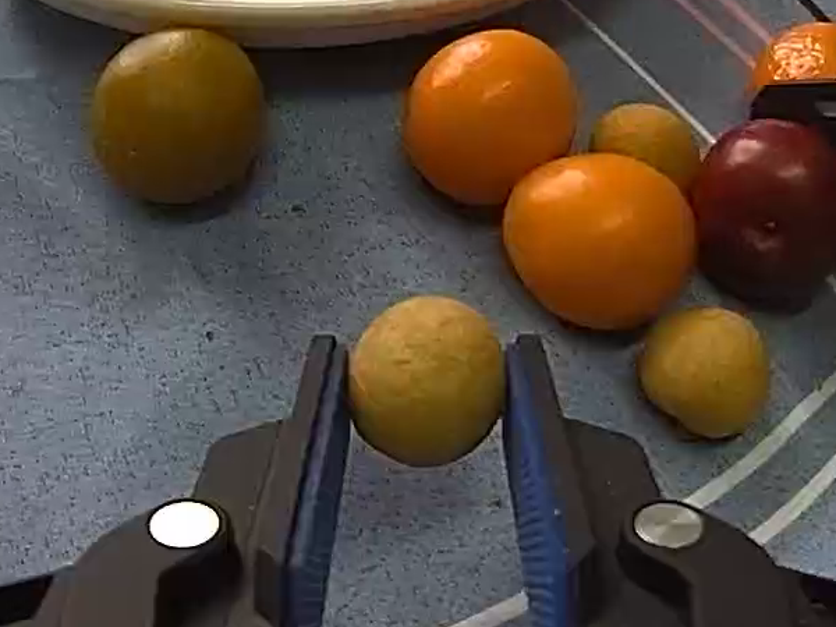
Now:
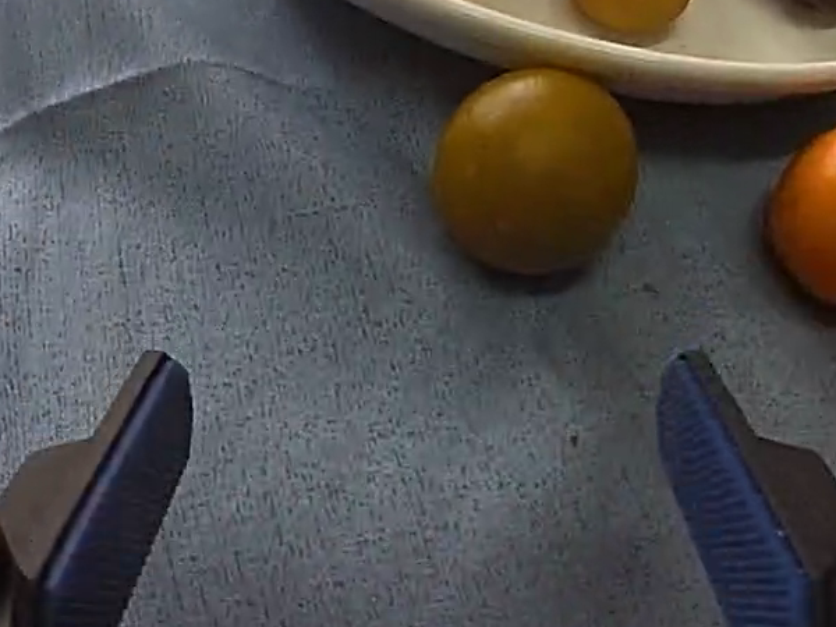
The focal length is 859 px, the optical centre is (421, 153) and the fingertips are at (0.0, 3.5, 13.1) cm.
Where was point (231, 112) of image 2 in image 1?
out of view
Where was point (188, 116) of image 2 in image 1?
out of view
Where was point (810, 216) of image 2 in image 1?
[427, 123]
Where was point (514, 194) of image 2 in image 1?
[144, 134]
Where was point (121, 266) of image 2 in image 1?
out of view
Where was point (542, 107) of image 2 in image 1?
[169, 61]
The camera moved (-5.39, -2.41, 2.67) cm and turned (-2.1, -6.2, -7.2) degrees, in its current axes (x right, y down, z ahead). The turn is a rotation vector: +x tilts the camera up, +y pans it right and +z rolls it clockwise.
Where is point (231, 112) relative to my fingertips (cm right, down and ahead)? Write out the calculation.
Match in image 1: out of view, so can't triangulate
Depth by eye ≈ 17.2 cm
Right of the camera = (x - centre x) · depth / focal length = (231 - 421) · 17.2 / 859 = -3.8 cm
Down from the camera = (y - centre y) · depth / focal length = (112 - 153) · 17.2 / 859 = -0.8 cm
Offset = (right, down, depth) - fingertips = (-3.8, -0.8, 17.2) - (0.0, 3.5, 13.1) = (-3.8, -4.3, 4.1) cm
Would closing now pinch that exact spot? no
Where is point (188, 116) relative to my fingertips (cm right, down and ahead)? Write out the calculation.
Match in image 1: out of view, so can't triangulate
Depth by eye ≈ 17.2 cm
Right of the camera = (x - centre x) · depth / focal length = (188 - 421) · 17.2 / 859 = -4.7 cm
Down from the camera = (y - centre y) · depth / focal length = (116 - 153) · 17.2 / 859 = -0.7 cm
Offset = (right, down, depth) - fingertips = (-4.7, -0.7, 17.2) - (0.0, 3.5, 13.1) = (-4.7, -4.2, 4.1) cm
Would closing now pinch that exact spot? no
